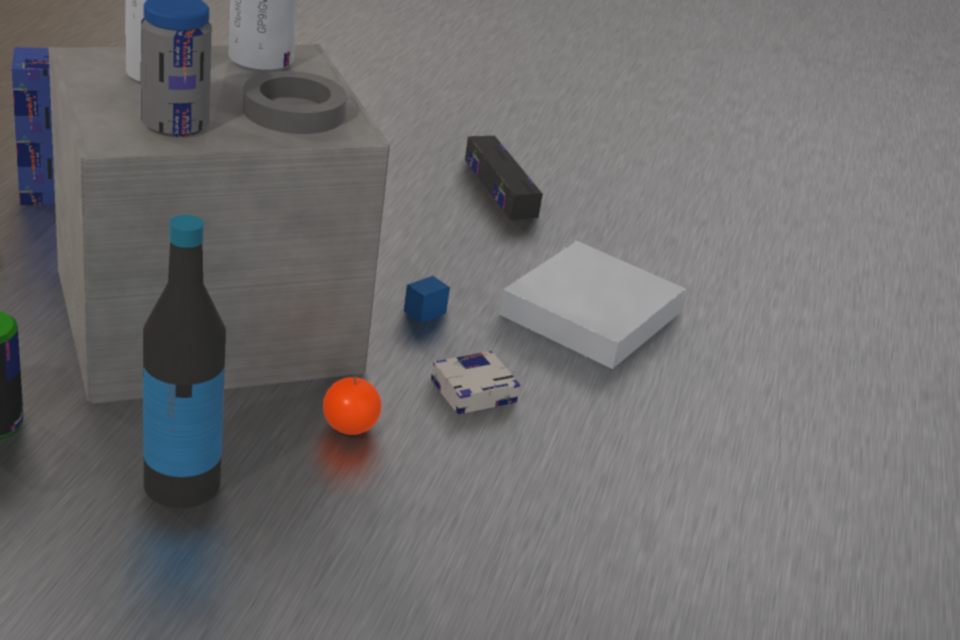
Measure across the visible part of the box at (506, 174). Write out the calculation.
Physical size ≈ 6.0 cm
Edge pixels: (487, 189), (519, 165)
Size in the image = √((519 − 487)² + (189 − 165)²) = 40 px
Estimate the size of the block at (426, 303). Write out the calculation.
Physical size ≈ 5.6 cm
Edge pixels: (424, 321), (429, 277)
Size in the image = √((429 − 424)² + (321 − 277)²) = 44 px
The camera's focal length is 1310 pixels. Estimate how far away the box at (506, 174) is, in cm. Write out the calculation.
Distance = focal length × physical size / size in the image = 1310 × 6.0 / 40 = 196.5 cm
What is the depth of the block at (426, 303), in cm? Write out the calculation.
Distance = focal length × physical size / size in the image = 1310 × 5.6 / 44 = 166.7 cm
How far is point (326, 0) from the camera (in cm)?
257.1
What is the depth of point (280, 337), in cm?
145.7
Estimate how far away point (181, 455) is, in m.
1.259
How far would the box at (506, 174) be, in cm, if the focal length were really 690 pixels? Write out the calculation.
Distance = focal length × physical size / size in the image = 690 × 6.0 / 40 = 103.5 cm
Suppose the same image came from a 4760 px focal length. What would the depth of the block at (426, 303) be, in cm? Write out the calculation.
Distance = focal length × physical size / size in the image = 4760 × 5.6 / 44 = 605.8 cm
